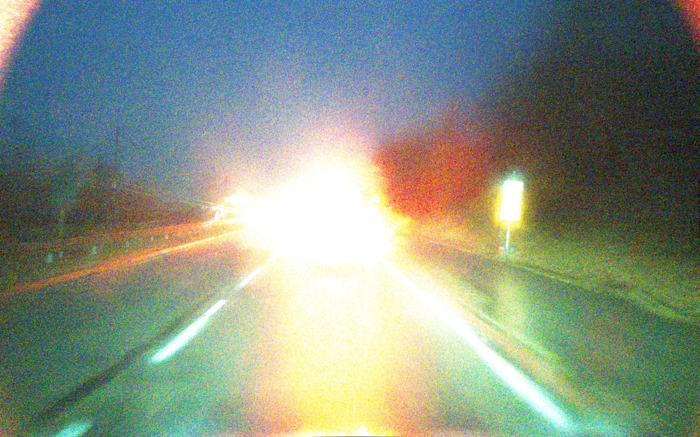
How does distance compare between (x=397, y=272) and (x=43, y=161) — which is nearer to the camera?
(x=397, y=272)

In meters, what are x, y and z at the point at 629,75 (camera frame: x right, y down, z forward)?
(8.42, -4.08, 18.10)

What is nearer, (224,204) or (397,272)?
(397,272)

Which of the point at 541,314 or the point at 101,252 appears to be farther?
the point at 101,252

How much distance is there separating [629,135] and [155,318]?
15.9 m

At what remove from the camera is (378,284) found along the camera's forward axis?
1185cm

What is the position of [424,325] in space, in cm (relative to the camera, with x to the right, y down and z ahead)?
(91, 139, 776)

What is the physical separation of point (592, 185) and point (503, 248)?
11.2 ft

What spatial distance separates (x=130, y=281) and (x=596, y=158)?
578 inches

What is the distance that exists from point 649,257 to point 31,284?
12756 mm

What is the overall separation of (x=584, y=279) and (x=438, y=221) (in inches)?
1161

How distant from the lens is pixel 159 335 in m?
6.84

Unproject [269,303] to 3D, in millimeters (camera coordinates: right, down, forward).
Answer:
(-1354, 1329, 9207)

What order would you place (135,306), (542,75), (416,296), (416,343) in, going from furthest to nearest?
(542,75)
(416,296)
(135,306)
(416,343)

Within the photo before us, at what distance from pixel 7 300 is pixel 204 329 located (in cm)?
485

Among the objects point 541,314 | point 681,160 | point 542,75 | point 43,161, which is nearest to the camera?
point 541,314

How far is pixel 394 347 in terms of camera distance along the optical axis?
259 inches

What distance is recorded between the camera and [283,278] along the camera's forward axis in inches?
489

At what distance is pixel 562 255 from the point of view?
16.9 meters

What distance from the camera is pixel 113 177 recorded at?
63019 mm

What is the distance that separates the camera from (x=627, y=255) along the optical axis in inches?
551

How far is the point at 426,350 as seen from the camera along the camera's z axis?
6436 mm

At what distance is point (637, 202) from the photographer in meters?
16.9
